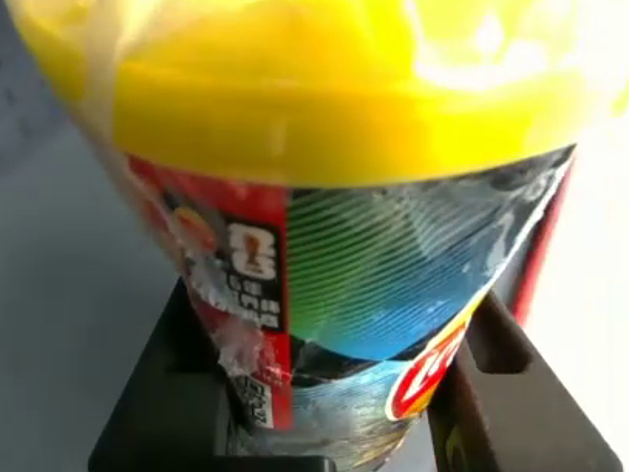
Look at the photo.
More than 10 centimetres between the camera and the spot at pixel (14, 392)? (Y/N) Y
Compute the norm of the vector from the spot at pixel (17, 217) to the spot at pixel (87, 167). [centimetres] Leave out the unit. 4.8
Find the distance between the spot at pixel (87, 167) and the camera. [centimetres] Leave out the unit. 29.4
